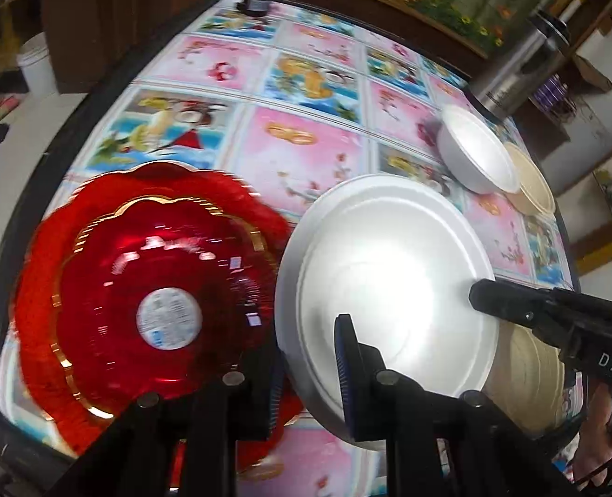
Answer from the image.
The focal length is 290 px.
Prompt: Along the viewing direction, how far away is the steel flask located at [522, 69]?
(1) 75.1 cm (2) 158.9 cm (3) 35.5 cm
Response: (3)

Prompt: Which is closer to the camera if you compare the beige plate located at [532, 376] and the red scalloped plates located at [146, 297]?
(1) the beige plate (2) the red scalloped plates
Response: (2)

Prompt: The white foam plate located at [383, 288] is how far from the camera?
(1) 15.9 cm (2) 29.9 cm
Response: (1)

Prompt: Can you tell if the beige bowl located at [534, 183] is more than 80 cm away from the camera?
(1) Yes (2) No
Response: (2)

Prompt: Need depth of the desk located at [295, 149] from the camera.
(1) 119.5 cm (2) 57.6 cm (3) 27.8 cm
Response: (3)

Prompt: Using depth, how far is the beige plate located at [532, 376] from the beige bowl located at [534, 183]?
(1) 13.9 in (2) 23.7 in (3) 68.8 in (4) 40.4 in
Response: (1)

